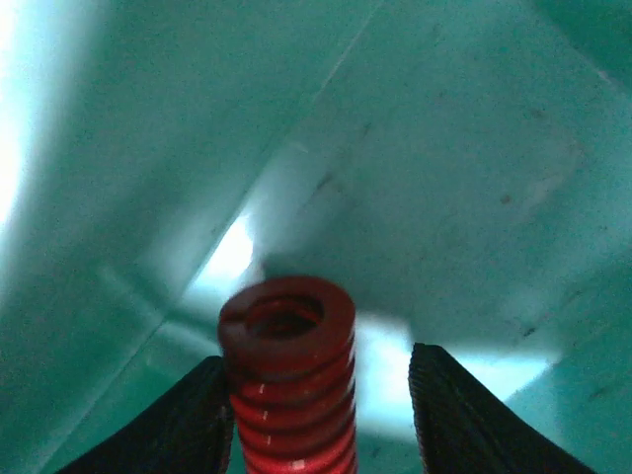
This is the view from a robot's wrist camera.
shift to point the gripper at the red spring at <286, 328>: 0.7 centimetres left / 1.3 centimetres up
